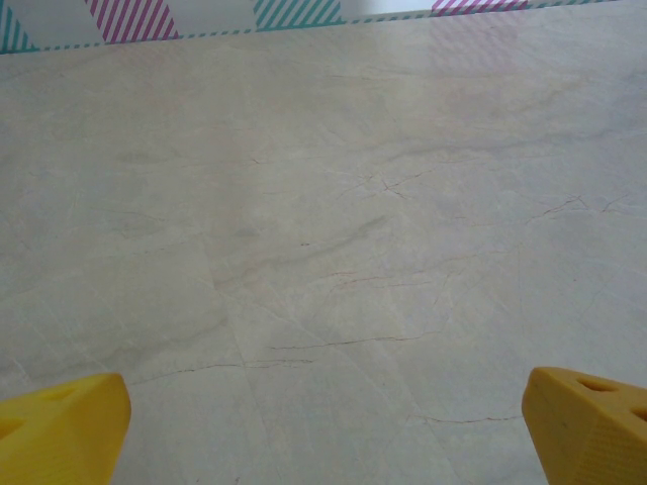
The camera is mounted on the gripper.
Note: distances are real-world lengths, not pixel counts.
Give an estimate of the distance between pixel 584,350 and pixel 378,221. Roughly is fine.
About 0.11 meters.
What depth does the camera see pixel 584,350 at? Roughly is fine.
About 0.16 meters.
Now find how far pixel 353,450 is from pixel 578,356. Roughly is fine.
About 0.10 meters.
